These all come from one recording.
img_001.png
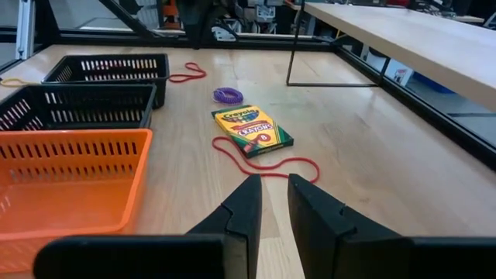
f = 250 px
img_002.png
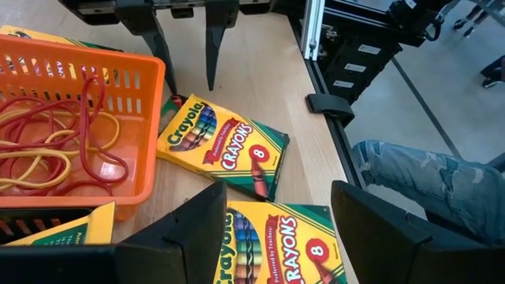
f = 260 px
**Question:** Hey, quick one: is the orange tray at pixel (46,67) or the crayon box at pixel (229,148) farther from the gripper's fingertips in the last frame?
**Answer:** the orange tray

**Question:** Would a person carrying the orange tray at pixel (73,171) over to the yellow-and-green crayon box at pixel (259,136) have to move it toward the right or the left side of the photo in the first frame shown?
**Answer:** right

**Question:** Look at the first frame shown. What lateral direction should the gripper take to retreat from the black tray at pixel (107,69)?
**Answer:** right

